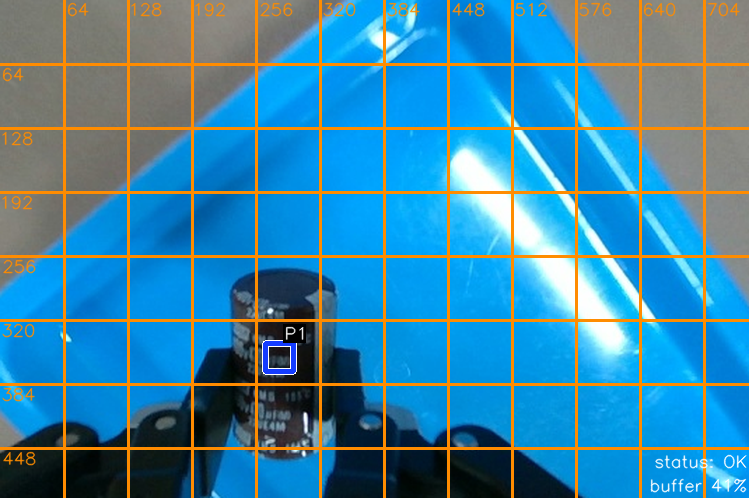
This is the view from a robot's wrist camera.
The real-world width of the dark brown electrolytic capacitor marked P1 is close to 1.1 inches.
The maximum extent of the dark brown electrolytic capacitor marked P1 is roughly 2.1 inches.
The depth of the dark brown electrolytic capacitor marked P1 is 5.6 inches.
